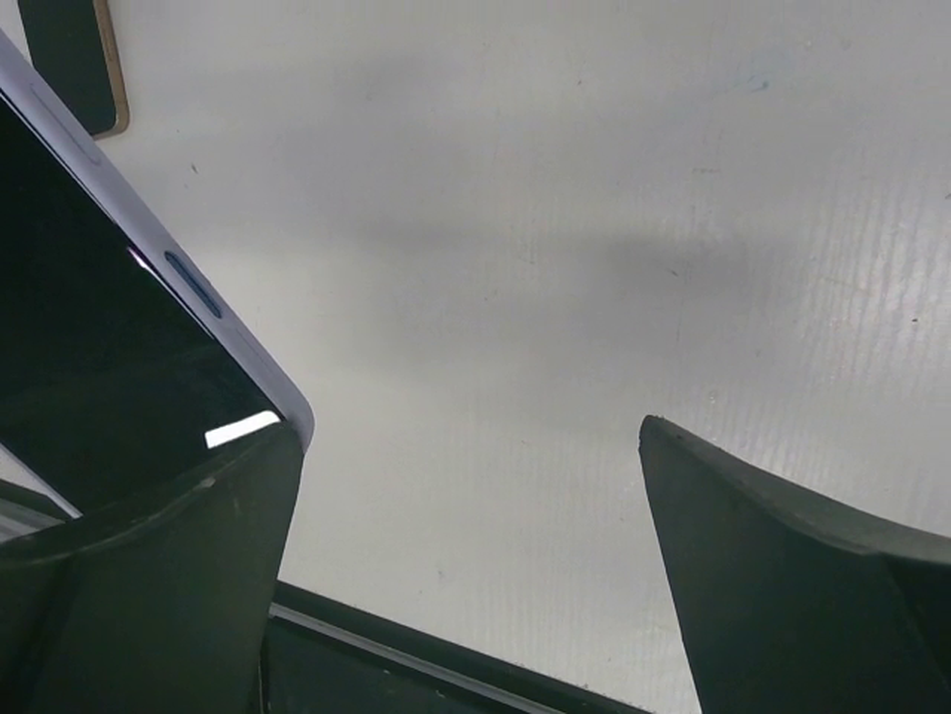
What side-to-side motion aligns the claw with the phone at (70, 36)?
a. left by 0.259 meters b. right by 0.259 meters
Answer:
a.
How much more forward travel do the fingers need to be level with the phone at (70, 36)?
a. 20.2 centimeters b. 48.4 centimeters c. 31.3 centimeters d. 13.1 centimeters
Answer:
c.
